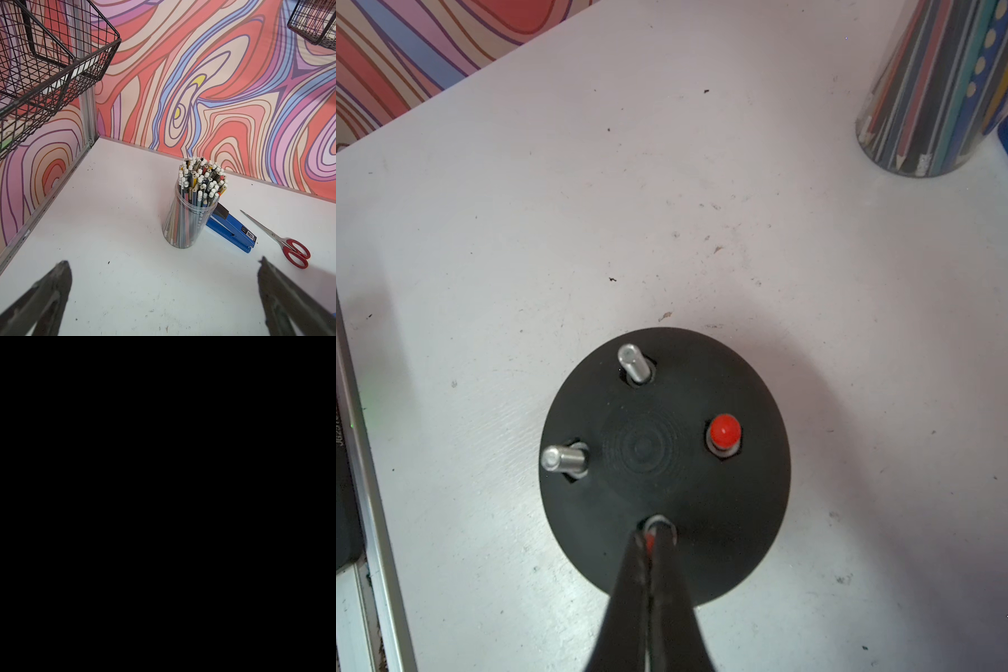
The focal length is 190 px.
**To get my fingers lined up with the pencil jar at (195, 209), which way and how far do I move sideways, in mm? A rough figure will do.**
Right: 56 mm

**Is the pencil jar at (195, 209) beyond where the jaws end up after a 80 mm advance along their pointing direction?**
Yes

